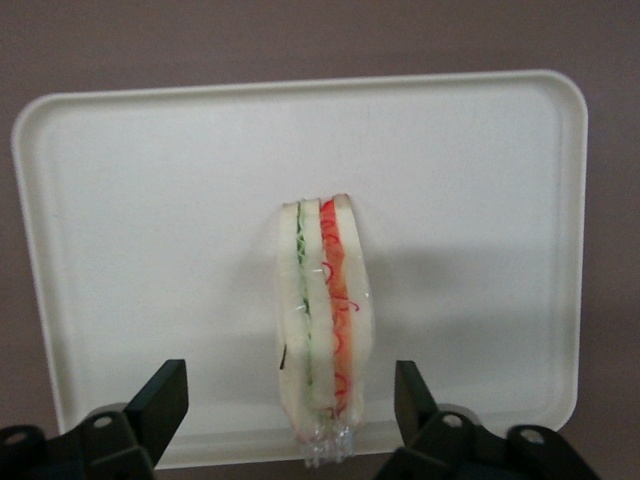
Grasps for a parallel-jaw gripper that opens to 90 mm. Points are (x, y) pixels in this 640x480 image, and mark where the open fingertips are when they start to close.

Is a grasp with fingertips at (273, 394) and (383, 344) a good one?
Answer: Yes

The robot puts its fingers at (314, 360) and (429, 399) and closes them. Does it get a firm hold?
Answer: No

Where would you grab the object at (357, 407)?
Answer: [[259, 323], [387, 314]]

